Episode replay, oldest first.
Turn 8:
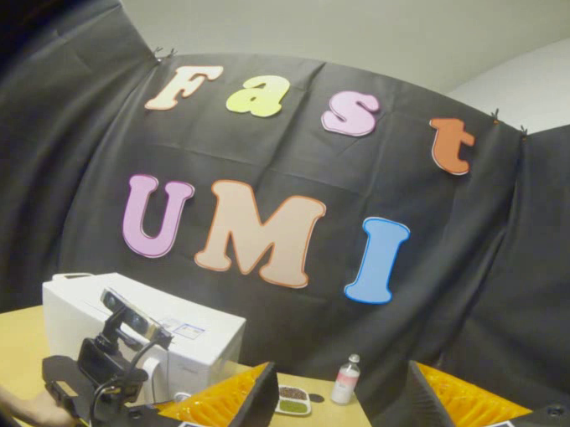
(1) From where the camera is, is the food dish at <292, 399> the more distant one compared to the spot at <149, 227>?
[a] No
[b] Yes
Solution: [a]
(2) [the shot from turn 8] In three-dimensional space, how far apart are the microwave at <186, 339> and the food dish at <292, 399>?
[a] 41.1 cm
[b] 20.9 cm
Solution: [a]
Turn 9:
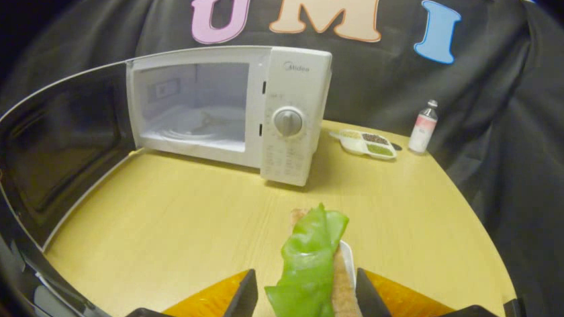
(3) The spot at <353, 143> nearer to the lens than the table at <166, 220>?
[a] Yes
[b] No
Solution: [b]
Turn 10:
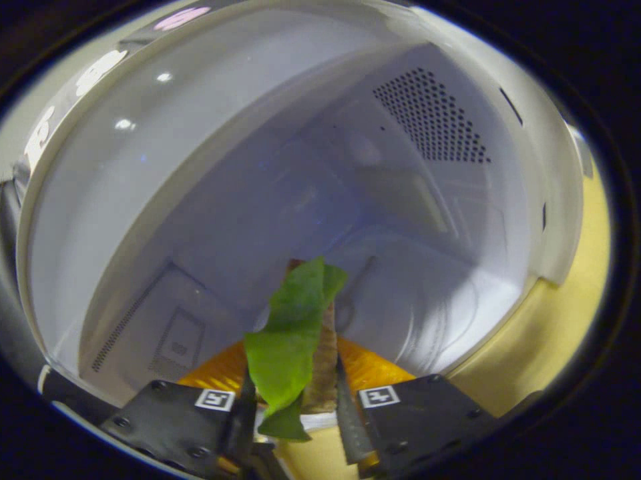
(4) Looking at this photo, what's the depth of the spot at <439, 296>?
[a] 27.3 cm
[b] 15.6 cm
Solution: [b]
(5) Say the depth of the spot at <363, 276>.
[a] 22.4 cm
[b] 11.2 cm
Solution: [a]
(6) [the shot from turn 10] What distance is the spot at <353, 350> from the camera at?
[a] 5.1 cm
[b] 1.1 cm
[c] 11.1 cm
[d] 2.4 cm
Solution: [c]
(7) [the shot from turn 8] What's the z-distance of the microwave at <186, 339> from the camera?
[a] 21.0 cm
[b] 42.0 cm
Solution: [b]
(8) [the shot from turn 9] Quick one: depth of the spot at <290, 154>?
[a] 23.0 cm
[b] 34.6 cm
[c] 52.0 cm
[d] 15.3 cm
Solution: [b]
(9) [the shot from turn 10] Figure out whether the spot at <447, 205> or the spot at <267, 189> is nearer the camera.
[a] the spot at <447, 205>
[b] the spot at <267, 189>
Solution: [a]
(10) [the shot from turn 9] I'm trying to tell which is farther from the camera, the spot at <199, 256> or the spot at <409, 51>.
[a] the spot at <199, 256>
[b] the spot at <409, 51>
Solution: [b]
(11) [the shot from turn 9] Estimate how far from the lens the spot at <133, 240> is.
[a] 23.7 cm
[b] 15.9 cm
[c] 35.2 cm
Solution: [a]
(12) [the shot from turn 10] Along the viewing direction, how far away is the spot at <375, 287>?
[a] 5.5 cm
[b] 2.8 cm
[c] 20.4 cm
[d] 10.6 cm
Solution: [c]
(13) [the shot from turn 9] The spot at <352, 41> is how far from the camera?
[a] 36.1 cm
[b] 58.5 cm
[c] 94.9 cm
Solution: [b]
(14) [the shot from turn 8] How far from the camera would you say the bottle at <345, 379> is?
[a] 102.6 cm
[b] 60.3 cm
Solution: [b]
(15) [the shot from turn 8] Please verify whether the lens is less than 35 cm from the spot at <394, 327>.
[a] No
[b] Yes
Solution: [a]
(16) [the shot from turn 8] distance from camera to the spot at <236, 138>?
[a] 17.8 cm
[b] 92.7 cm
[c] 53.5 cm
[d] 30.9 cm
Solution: [b]
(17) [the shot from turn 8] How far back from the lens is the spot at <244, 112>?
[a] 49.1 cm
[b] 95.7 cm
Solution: [b]
